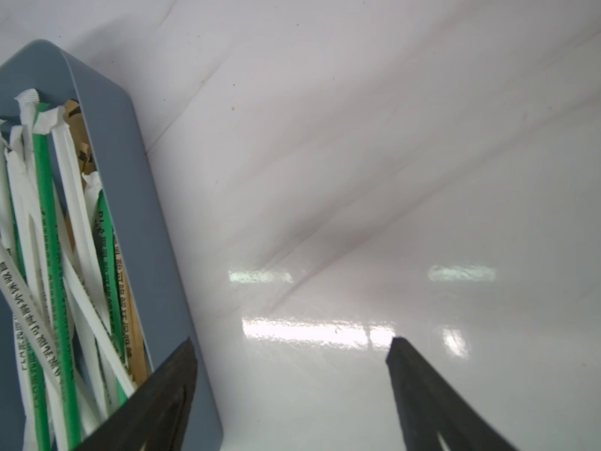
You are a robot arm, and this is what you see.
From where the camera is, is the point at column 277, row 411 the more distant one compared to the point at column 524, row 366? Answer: Yep
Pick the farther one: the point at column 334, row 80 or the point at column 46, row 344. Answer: point at column 46, row 344
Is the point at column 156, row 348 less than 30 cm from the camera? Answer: Yep
